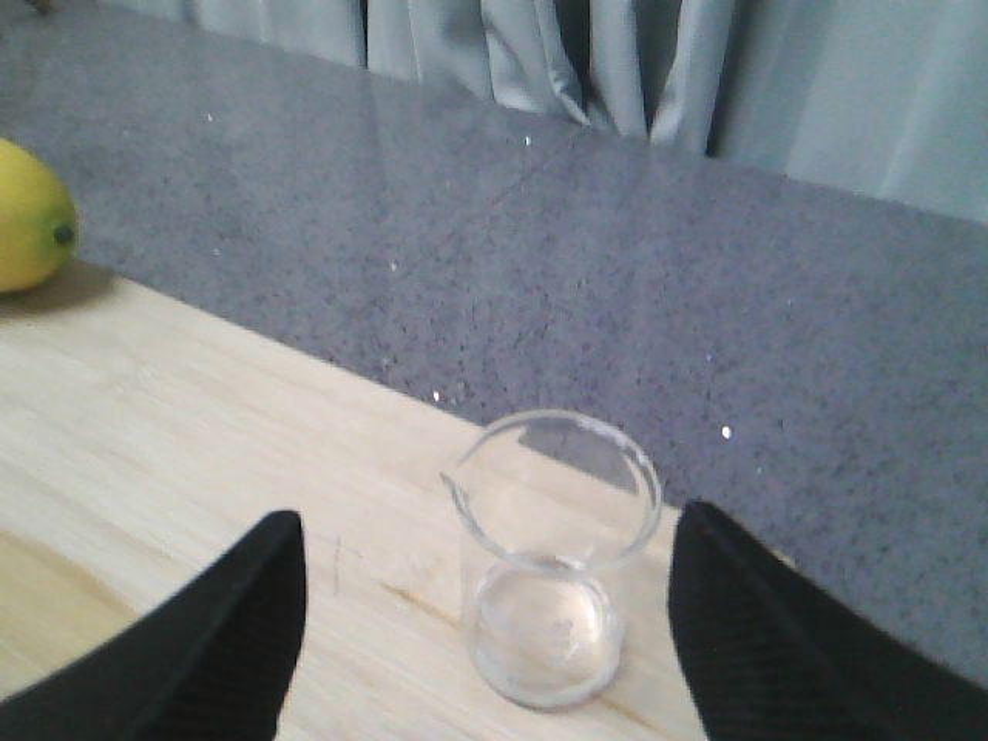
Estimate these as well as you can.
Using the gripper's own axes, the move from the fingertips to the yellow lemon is 178 millimeters left, 14 millimeters up and 201 millimeters forward.
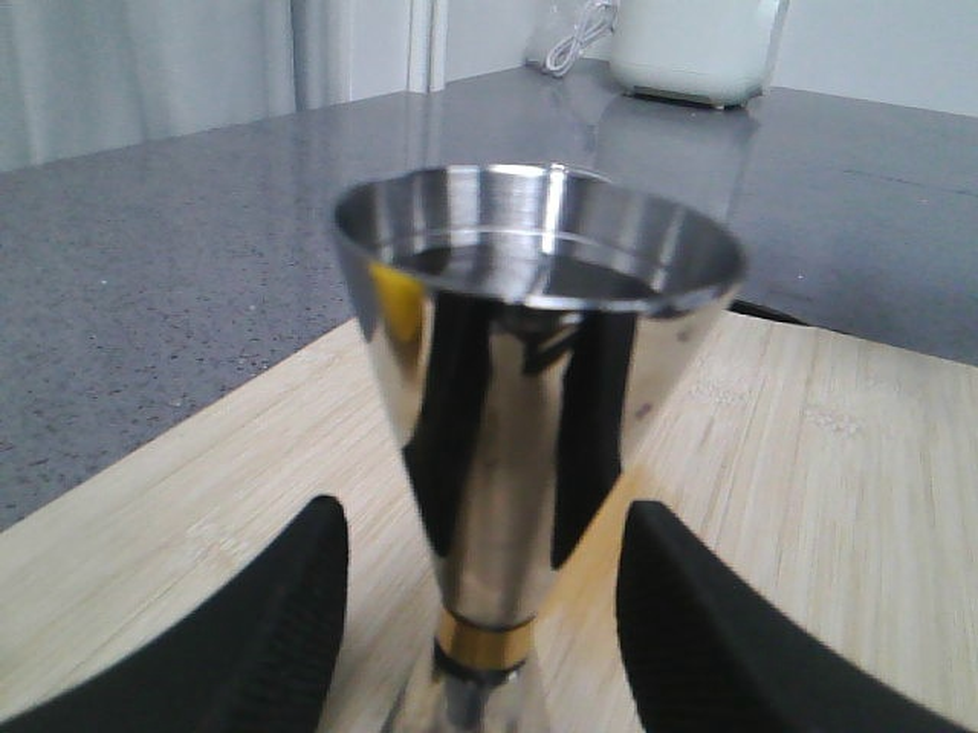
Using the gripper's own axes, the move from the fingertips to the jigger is 4 millimeters right, 51 millimeters up and 33 millimeters back.
